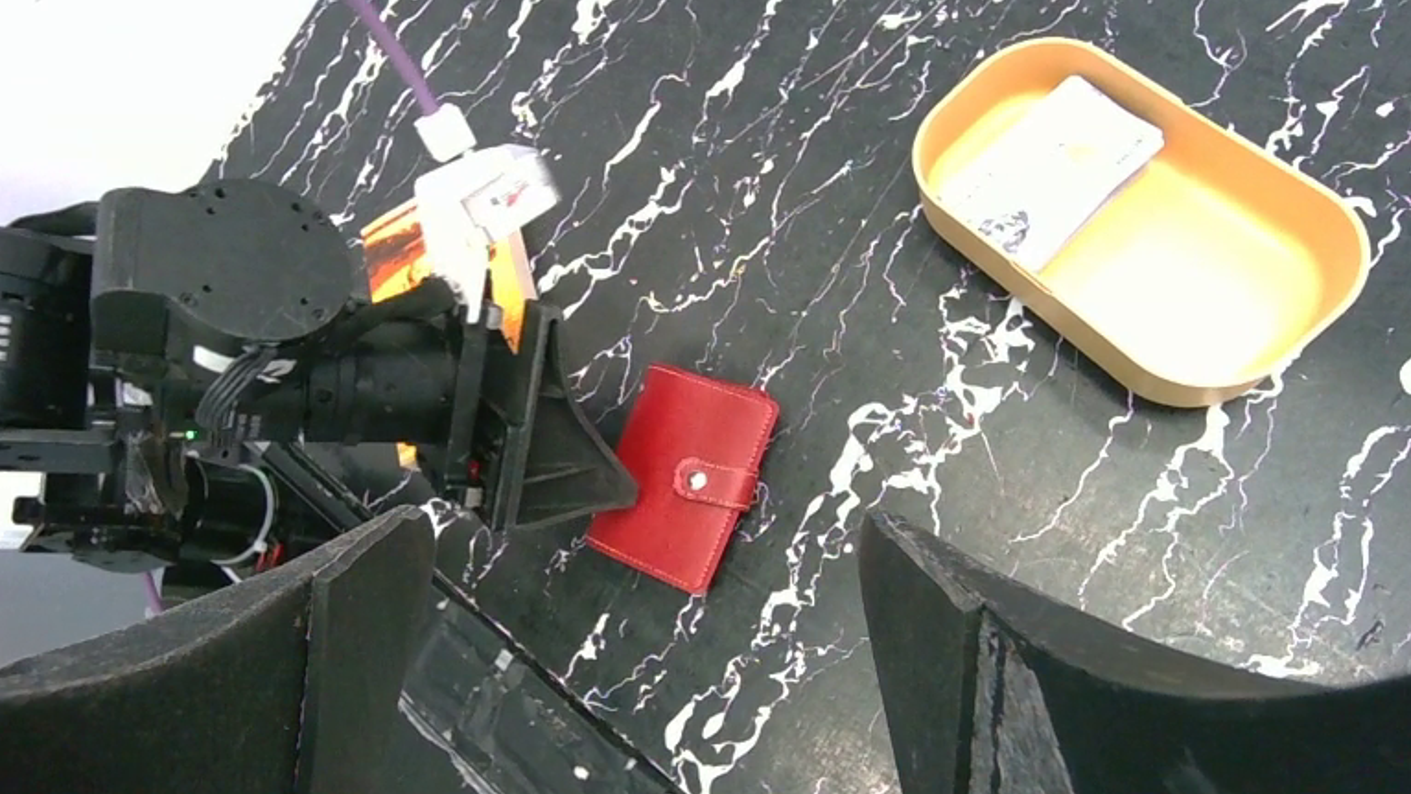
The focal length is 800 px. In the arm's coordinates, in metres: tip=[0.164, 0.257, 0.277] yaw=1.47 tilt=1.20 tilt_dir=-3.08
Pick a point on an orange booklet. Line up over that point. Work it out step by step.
Orange booklet: pixel (391, 238)
Spot straight below the gripper: (868, 615)
Error right in the picture ≈ -0.287 m
Error up in the picture ≈ 0.252 m
Picture right, in the arm's axes = (cos(yaw), sin(yaw)) = (cos(1.47), sin(1.47)) = (0.101, 0.995)
Picture up, in the arm's axes = (-sin(yaw), cos(yaw)) = (-0.995, 0.101)
Move = error right × picture right + error up × picture up = -0.287 × (0.101, 0.995) + 0.252 × (-0.995, 0.101) = (-0.280, -0.260) m
New position = tip + move = (0.164, 0.257) + (-0.280, -0.260) = (-0.116, -0.003) m
Distance to move = √((-0.280)² + (-0.260)²) = 0.382 m
Lined up already (within 0.02 m)? 0.382 ≥ 0.02, so no
